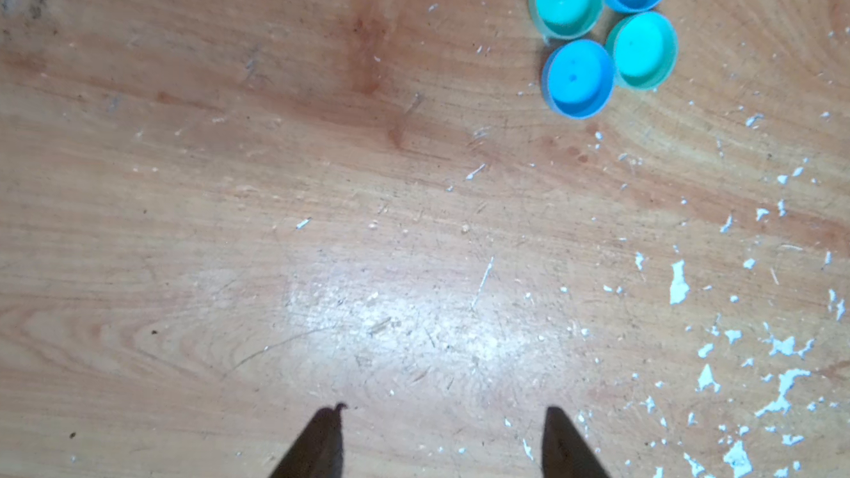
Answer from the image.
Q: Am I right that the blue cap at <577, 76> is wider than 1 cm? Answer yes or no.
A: yes
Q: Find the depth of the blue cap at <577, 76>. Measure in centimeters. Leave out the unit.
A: 16.3
